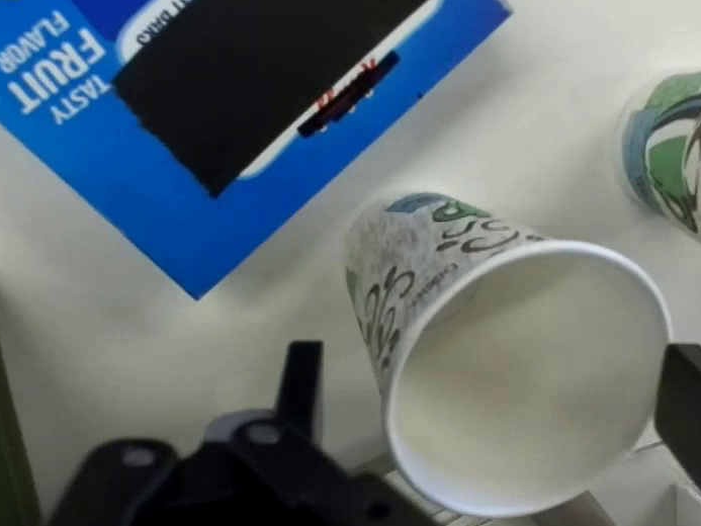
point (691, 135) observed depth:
0.263 m
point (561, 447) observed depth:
0.233 m
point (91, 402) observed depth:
0.299 m
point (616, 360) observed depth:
0.229 m
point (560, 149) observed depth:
0.310 m
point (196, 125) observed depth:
0.231 m
